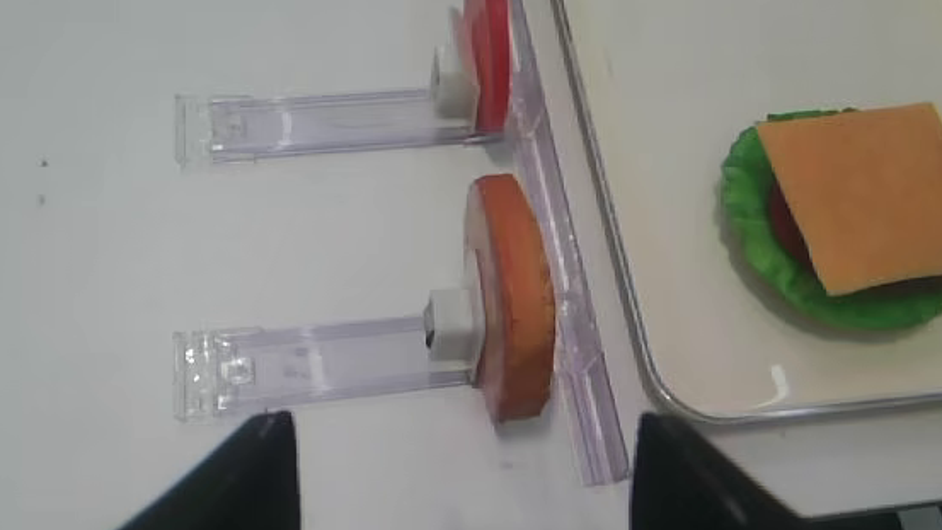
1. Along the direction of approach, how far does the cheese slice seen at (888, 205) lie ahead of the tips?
25.2 centimetres along the approach axis.
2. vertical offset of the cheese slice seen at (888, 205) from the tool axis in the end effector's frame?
Go 4.7 centimetres down.
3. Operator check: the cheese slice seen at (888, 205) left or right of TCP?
Right.
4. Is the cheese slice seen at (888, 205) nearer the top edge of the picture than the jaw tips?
Yes.
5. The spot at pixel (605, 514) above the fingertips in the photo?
No.
